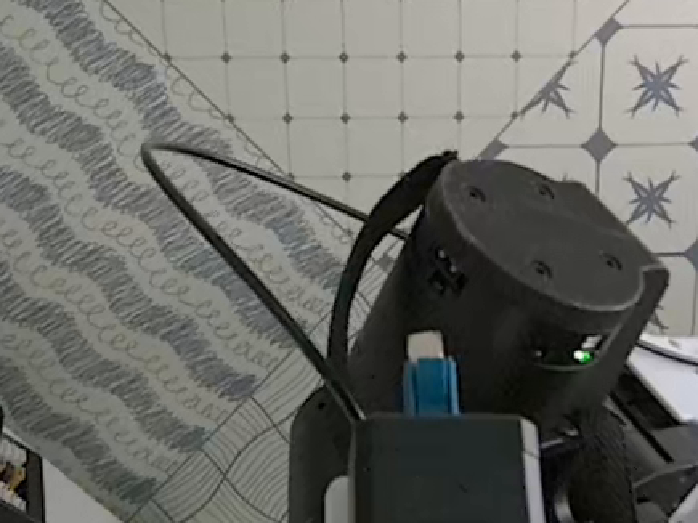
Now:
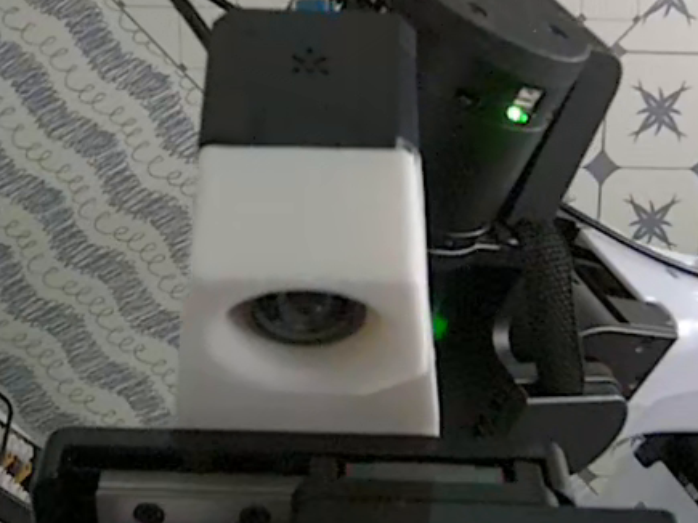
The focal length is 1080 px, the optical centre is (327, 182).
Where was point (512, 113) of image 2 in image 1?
moved
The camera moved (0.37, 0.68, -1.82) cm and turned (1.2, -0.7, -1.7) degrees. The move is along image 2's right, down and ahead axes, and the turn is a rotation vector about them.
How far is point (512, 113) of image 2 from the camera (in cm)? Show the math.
Same point in image 1: it moved, so can't triangulate
Depth by eye ≈ 26.7 cm
